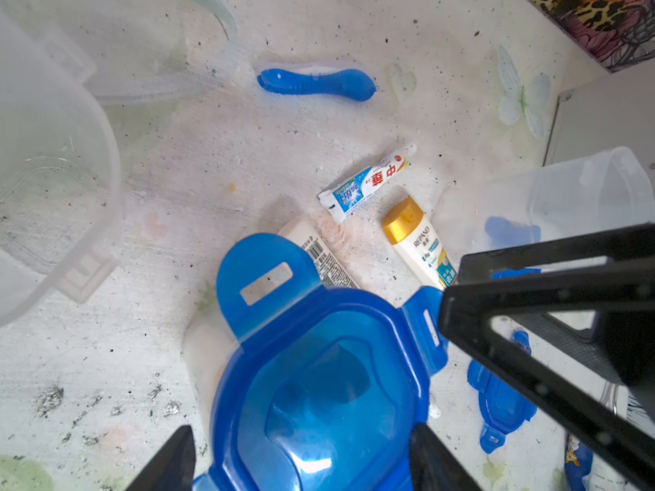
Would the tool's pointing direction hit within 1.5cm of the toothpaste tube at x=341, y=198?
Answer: no
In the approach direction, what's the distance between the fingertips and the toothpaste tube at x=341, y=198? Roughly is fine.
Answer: ~0.20m
